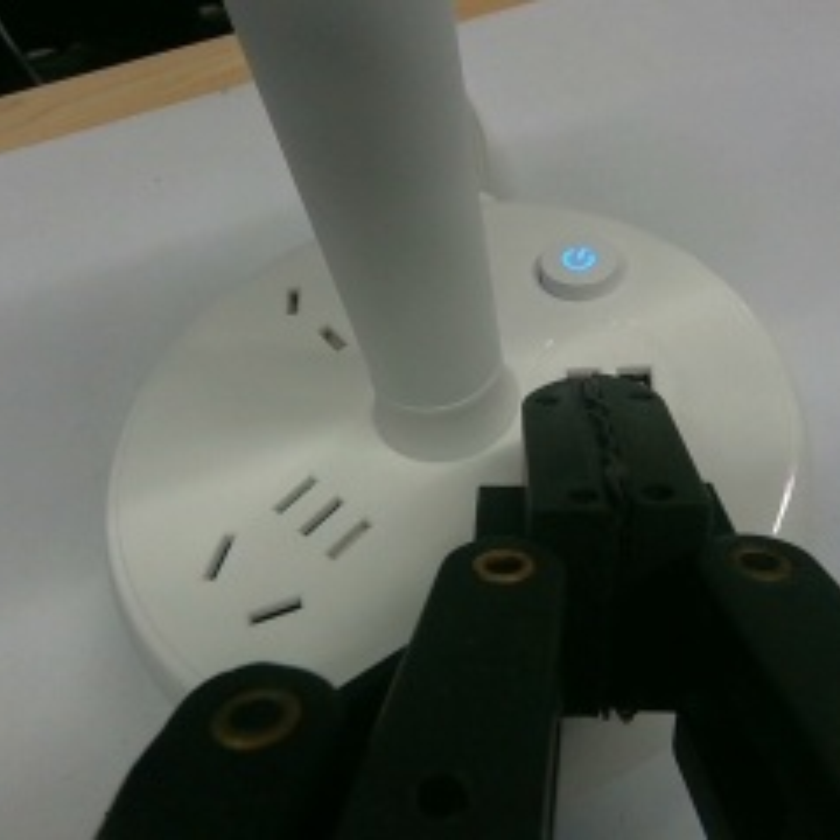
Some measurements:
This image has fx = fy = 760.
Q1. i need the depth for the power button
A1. Approximately 0.142 m.

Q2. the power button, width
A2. Approximately 0.016 m.

